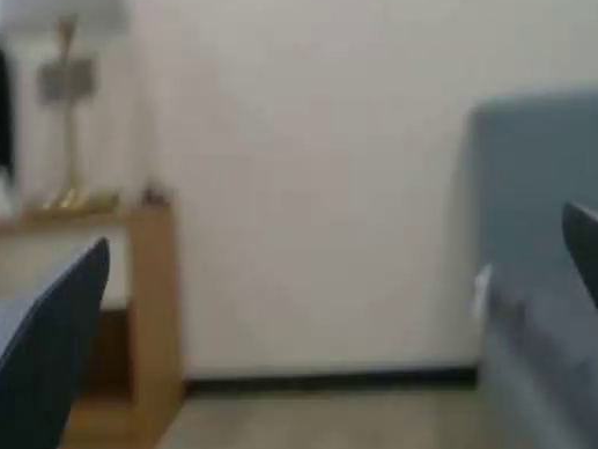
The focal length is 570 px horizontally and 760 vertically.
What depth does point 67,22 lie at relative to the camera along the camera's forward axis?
134.3cm

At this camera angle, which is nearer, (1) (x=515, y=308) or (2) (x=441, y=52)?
(1) (x=515, y=308)

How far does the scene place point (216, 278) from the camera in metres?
1.62

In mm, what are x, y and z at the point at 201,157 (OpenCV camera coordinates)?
(-275, -141, 1601)

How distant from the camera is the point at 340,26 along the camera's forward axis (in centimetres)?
152.5

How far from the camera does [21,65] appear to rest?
5.348ft

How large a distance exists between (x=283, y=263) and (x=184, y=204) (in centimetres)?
31.0

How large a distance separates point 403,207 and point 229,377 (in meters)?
0.61

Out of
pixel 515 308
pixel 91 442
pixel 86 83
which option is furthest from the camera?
pixel 86 83

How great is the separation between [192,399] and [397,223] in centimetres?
68.5

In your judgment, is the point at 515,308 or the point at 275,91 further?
the point at 275,91

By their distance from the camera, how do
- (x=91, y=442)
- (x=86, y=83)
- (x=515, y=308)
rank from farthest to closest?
(x=86, y=83)
(x=91, y=442)
(x=515, y=308)

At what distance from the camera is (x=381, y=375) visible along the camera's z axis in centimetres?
159.3

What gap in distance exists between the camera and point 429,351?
61.90 inches

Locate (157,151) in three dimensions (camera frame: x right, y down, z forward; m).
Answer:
(-0.403, -0.158, 1.614)

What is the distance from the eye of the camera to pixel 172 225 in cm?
156.1

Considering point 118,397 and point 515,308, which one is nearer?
point 515,308

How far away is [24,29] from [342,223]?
885 millimetres

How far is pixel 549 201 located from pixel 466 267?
27.8 cm

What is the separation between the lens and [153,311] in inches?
56.27

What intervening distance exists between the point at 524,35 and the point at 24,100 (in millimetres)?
1407

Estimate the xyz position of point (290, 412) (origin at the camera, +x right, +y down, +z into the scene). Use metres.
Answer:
(-0.022, 0.366, 1.513)

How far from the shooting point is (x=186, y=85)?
5.217 ft
